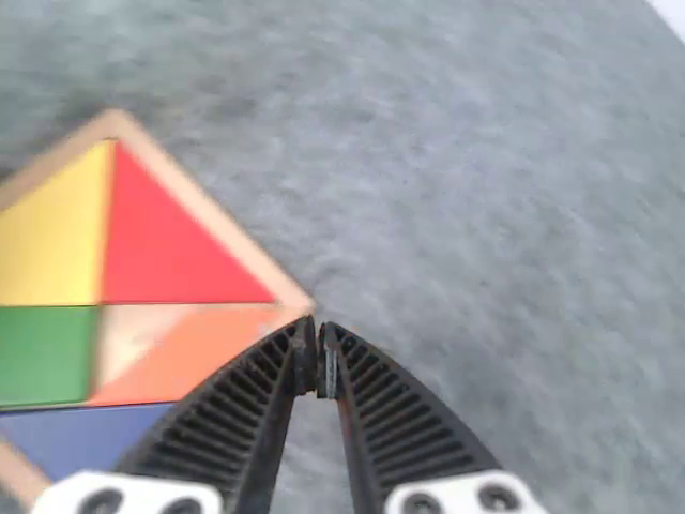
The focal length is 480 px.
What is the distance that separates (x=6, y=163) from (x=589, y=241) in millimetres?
281

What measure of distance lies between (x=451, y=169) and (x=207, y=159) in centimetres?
12.2

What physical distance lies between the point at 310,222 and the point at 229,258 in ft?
0.136

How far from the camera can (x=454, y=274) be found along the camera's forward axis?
23.9 cm

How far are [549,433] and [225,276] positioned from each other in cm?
17.0

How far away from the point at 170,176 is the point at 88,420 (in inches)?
3.97

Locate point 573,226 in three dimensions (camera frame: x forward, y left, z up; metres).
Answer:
(0.266, -0.120, 0.017)

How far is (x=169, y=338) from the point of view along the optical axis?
0.632 feet

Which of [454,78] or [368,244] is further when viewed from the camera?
[454,78]

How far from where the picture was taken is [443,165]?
0.825 ft

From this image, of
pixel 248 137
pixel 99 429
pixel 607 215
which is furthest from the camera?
pixel 607 215

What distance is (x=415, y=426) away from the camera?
3.61 inches

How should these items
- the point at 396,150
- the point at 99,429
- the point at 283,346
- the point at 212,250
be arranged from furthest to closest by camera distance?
the point at 396,150, the point at 212,250, the point at 99,429, the point at 283,346

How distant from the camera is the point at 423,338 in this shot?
22.6 cm

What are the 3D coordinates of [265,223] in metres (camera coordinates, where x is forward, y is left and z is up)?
(0.219, 0.040, 0.015)

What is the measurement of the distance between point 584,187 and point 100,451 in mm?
268

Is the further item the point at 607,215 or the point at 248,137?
the point at 607,215

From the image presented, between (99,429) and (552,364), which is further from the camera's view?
(552,364)

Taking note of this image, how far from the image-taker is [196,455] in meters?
0.083

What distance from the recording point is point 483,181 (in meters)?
0.256

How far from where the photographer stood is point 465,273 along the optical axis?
241 millimetres

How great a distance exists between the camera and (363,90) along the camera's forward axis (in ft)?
0.813

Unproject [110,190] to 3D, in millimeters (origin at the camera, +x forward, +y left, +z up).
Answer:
(198, 99, 27)
